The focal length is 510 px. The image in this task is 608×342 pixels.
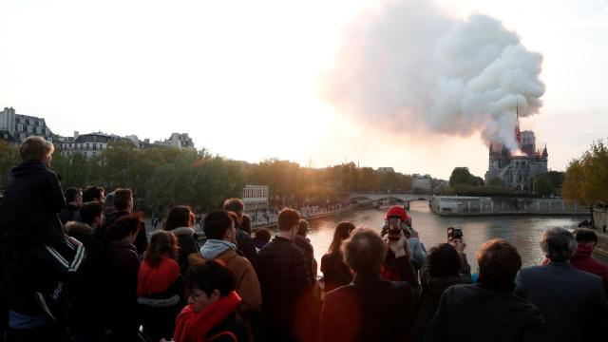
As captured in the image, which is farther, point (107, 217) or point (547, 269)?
point (107, 217)

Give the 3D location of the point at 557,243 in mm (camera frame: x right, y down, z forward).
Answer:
(1802, 517, 3643)

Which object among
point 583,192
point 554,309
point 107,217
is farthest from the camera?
point 583,192

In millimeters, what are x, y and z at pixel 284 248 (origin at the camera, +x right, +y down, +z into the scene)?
(-169, 674, 4453)

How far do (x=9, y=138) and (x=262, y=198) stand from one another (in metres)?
34.7

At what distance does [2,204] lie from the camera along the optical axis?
3.44 m

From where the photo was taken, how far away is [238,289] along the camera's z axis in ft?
12.3

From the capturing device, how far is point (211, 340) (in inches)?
108

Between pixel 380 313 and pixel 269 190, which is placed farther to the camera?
pixel 269 190

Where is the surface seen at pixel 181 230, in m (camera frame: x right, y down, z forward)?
(-1.15, 0.56, 4.84)

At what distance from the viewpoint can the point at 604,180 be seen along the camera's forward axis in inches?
1481

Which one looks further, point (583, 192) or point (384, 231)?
point (583, 192)

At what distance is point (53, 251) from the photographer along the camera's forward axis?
11.4ft

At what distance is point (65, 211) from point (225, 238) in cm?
313

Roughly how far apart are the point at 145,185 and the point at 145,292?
168 feet

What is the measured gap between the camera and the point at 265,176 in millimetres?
77750

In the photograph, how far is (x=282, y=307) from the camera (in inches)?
175

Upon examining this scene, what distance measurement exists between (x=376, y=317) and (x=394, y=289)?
0.65 ft

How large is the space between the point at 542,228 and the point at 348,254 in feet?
184

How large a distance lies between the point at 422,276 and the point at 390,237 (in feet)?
1.28

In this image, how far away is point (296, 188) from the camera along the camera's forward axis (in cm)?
7888

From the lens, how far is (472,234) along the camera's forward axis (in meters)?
46.9

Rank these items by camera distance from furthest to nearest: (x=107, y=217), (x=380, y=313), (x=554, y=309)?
(x=107, y=217) → (x=554, y=309) → (x=380, y=313)
